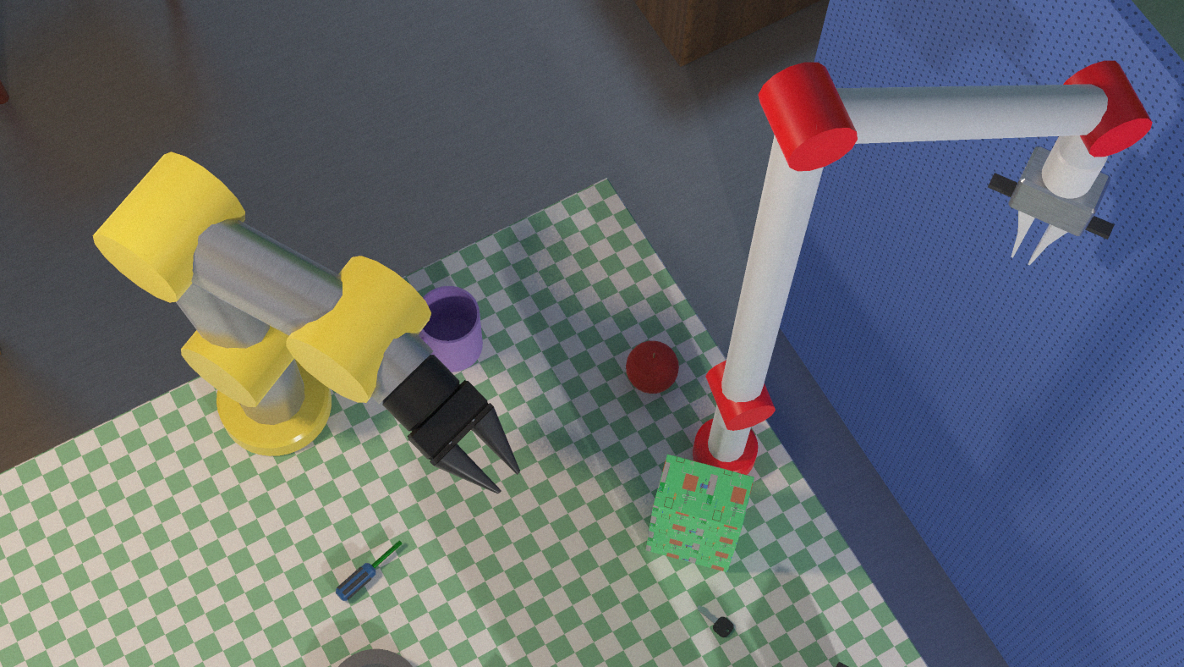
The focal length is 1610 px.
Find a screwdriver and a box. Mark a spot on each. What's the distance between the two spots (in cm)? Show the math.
Screwdriver: at (361, 576), depth ~ 189.3 cm
Box: at (698, 512), depth ~ 178.1 cm
Offset in the image plane ~ 39.8 cm
Depth offset = 189.3 - 178.1 = 11.2 cm
Distance = sqrt(offset in the image plane**2 + depth offset**2) = sqrt(39.8**2 + 11.2**2) = 41.3 cm
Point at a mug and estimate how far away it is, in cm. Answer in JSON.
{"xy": [453, 327], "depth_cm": 204.7}
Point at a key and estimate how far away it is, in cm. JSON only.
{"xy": [718, 623], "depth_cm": 189.6}
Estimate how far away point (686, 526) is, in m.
1.813
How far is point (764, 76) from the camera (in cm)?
304.8
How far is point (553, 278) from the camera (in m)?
2.084
